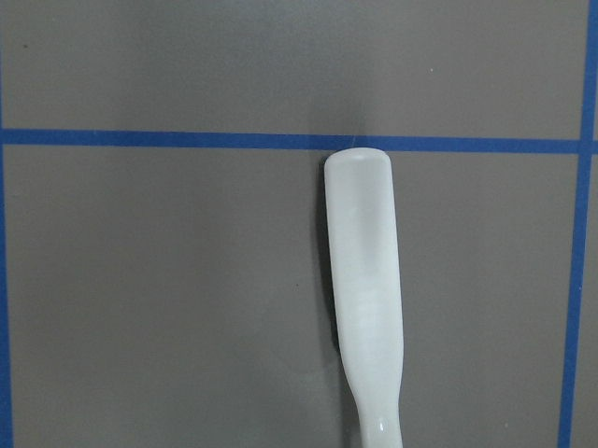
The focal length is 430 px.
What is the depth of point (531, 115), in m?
0.30
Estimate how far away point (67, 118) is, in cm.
27.8
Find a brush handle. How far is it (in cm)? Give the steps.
Pixel: (358, 173)
Edge pixels: (334, 301), (399, 296)
Size in the image = √((399 - 334)² + (301 - 296)²) = 65 px
True size ≈ 4.3 cm
Depth = focal length · true size / size in the image = 430 · 4.3 / 65 = 28.4 cm
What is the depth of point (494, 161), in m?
0.30
